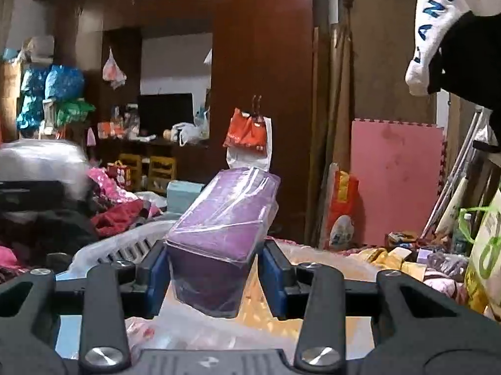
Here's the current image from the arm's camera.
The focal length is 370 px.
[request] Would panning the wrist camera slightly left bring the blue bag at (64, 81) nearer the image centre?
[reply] Yes
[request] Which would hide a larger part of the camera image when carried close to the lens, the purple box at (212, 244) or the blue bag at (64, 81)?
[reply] The blue bag
